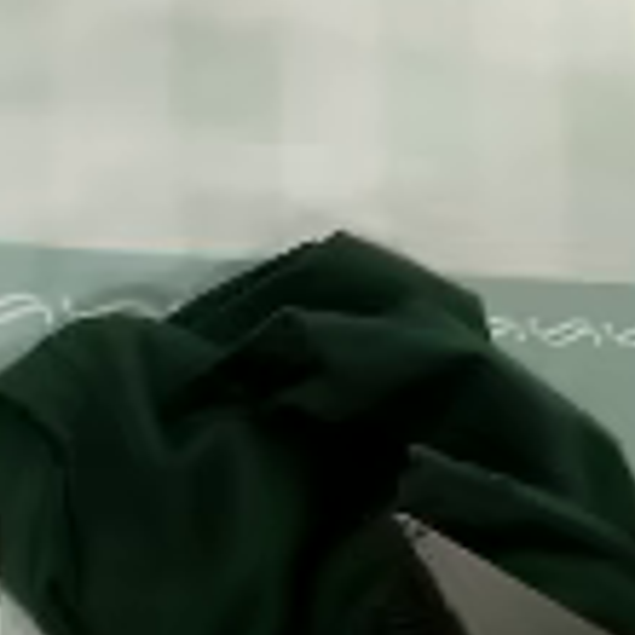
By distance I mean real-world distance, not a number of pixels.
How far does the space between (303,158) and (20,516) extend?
0.150 m

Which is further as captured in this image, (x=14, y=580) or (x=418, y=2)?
(x=418, y=2)

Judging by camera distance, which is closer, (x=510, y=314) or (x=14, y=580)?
(x=14, y=580)

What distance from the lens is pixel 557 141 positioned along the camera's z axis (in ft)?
1.637

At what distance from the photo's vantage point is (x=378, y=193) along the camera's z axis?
17.92 inches

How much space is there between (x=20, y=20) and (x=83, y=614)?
16.9 centimetres

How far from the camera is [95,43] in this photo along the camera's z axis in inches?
16.02

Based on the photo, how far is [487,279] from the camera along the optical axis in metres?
0.476

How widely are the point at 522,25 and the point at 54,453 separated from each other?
238 millimetres

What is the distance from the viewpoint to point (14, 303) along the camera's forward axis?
38.4 centimetres

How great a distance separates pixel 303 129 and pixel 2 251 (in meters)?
0.110

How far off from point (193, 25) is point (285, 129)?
43 millimetres

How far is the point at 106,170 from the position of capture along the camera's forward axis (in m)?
0.404

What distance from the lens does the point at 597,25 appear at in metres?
0.516

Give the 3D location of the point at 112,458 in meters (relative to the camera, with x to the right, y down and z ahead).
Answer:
(-0.054, 0.037, 0.360)

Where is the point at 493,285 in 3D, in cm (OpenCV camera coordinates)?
(5.9, -1.1, 47.7)

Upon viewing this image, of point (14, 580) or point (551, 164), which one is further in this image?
point (551, 164)

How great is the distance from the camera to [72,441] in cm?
36.1

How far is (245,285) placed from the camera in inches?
16.25

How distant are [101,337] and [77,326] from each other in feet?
0.042

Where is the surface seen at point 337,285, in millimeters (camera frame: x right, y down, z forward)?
(6, -9, 417)
